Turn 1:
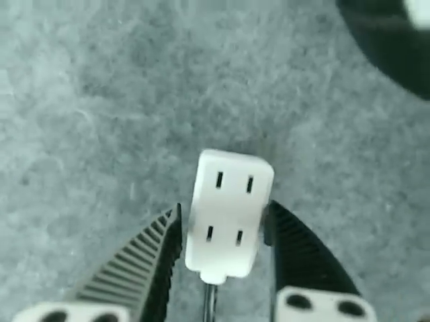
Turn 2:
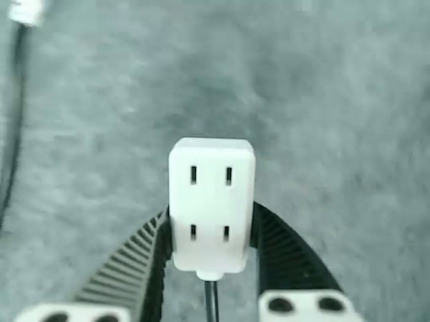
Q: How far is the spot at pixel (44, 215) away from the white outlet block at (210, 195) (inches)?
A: roughly 4in
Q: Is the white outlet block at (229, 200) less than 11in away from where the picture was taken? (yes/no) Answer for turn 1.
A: yes
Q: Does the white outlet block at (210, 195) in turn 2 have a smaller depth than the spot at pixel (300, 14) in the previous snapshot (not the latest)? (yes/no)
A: yes
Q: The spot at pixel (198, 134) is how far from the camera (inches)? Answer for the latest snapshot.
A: roughly 6in
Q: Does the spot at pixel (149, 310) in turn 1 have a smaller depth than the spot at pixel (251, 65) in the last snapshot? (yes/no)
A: yes
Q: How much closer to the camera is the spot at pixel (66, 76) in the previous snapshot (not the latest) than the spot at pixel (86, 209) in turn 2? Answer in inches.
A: 1in
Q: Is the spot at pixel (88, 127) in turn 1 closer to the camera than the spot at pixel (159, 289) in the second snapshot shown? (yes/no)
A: no
